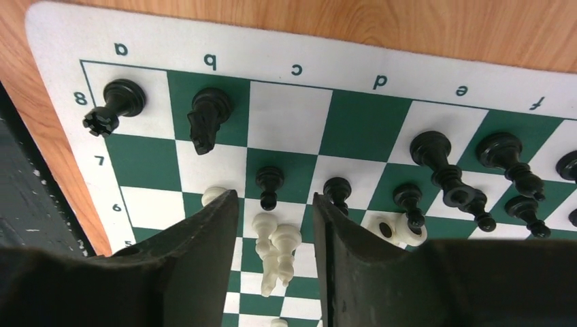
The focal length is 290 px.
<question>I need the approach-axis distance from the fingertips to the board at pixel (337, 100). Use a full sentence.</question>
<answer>The approach depth from the fingertips to the board at pixel (337, 100) is about 2.6 cm.</answer>
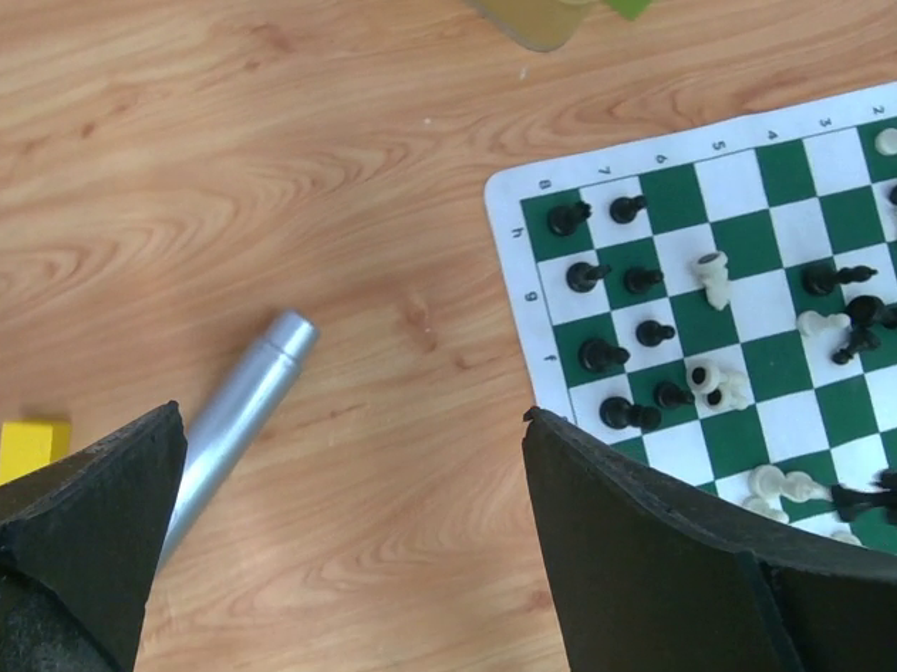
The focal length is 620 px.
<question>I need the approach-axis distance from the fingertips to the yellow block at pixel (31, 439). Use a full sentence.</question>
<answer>The approach depth from the fingertips to the yellow block at pixel (31, 439) is about 7.2 cm.</answer>
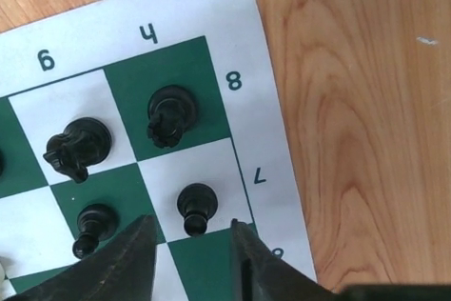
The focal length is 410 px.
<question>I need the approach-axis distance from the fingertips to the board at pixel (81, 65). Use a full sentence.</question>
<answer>The approach depth from the fingertips to the board at pixel (81, 65) is about 3.9 cm.</answer>
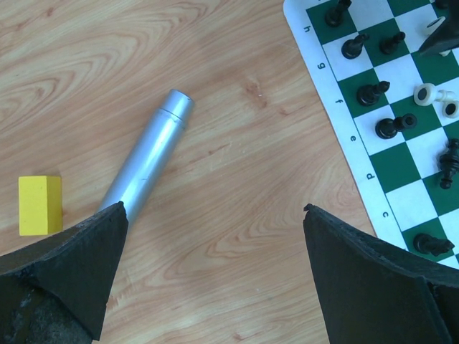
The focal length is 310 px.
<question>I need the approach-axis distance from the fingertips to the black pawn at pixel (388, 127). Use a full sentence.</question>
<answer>The approach depth from the fingertips to the black pawn at pixel (388, 127) is about 12.2 cm.</answer>
